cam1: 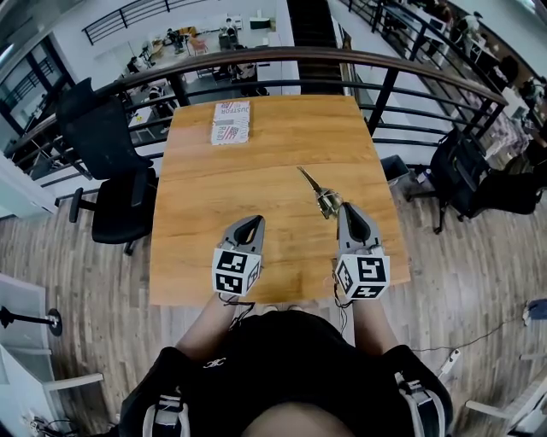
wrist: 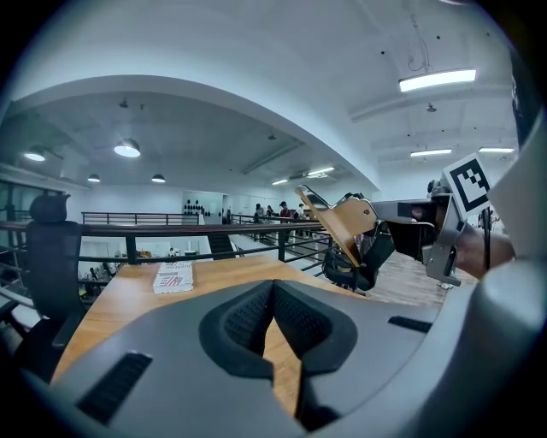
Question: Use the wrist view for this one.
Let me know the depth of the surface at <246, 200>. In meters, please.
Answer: 6.79 metres, roughly.

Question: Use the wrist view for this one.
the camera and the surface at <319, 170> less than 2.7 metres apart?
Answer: no

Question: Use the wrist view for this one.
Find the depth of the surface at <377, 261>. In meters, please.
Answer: Estimated at 1.32 metres.

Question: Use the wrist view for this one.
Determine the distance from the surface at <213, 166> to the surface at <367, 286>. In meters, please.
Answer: About 7.15 metres, straight-line.

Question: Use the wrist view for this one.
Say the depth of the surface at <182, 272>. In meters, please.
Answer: It's 0.54 metres away.

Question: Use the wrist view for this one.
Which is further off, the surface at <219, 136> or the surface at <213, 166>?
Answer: The surface at <213, 166>, by depth.

